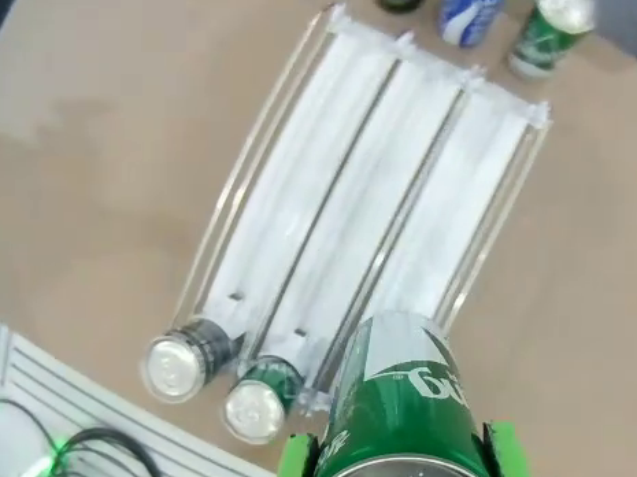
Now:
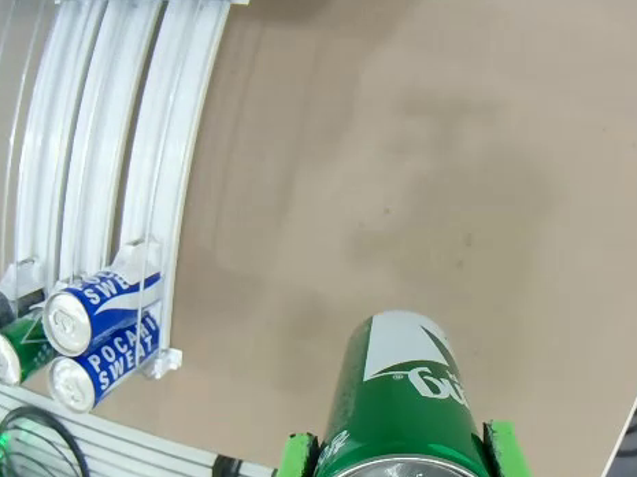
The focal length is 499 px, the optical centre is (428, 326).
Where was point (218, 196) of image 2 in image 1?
[478, 295]
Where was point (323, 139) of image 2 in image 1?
[579, 271]
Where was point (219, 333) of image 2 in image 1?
hidden
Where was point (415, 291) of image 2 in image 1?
[612, 406]
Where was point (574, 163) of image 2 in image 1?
out of view
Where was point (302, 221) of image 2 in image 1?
[545, 335]
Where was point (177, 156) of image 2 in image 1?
[451, 248]
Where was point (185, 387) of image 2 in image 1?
hidden
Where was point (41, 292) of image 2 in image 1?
[245, 334]
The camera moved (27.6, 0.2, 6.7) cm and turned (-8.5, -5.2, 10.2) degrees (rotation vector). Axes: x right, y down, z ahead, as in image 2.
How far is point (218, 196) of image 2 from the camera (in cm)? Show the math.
Same point in image 1: (478, 295)
Lens distortion: too large to triangulate
Depth by eye ≈ 42.1 cm
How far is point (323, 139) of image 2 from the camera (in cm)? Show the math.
Same point in image 1: (579, 271)
Lens distortion: too large to triangulate
Depth by eye ≈ 41.0 cm
